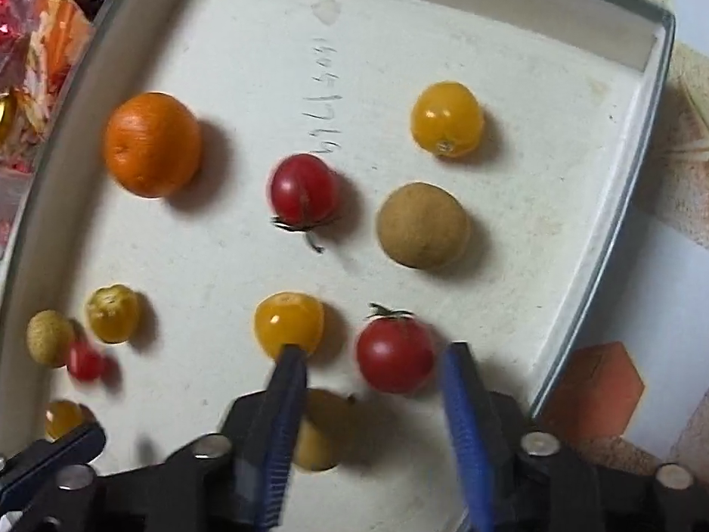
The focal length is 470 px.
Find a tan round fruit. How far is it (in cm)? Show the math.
Location: (423, 228)
Endpoints: (381, 206), (464, 248)
Size in pixels = sqrt((464 - 381)^2 + (248 - 206)^2) = 93 px
True size: about 2.5 cm
Depth = focal length * true size / size in pixels = 470 * 2.5 / 93 = 12.6 cm
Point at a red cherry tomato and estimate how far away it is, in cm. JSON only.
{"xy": [394, 347], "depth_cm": 12.1}
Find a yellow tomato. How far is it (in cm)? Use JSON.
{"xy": [289, 317], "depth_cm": 13.3}
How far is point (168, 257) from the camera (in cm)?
17.1
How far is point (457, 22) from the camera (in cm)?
14.6
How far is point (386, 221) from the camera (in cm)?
12.6
